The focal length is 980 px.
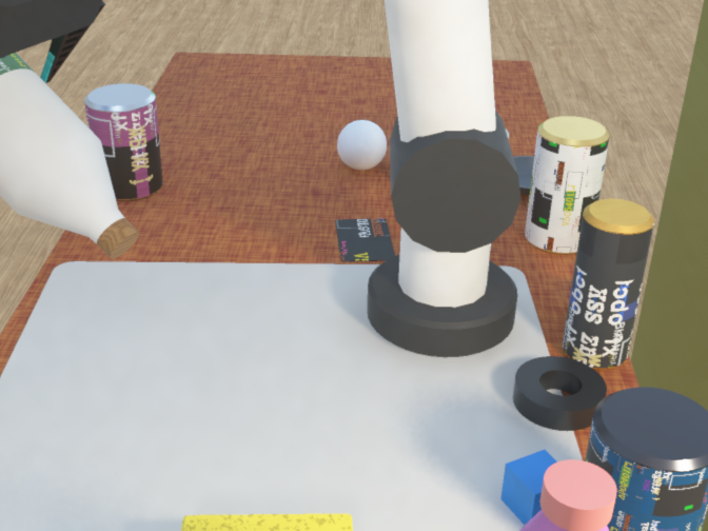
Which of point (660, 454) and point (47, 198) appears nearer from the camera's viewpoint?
point (660, 454)

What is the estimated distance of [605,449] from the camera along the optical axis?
568 millimetres

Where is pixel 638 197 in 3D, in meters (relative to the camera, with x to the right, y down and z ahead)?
(0.803, -0.192, 2.789)

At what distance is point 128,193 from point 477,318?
1.430 ft

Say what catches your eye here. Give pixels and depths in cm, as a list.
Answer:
- card (364, 239): 98.6 cm
- can (128, 138): 101.0 cm
- ball (361, 144): 109.1 cm

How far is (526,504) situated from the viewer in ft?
2.117

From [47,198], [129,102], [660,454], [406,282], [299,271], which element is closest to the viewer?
[660,454]

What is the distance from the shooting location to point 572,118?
95.1cm

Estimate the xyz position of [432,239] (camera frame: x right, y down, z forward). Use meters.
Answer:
(0.061, -0.020, 0.766)

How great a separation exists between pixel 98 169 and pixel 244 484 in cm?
27.1

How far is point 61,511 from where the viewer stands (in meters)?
0.652

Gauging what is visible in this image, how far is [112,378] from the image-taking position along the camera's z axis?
30.66 inches

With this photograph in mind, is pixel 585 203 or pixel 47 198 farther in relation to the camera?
pixel 585 203

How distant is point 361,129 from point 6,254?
162.6 centimetres

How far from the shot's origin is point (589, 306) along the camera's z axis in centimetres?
77.7

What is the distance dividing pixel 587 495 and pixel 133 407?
0.432 meters

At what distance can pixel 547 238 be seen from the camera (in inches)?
37.80

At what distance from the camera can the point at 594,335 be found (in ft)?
2.581
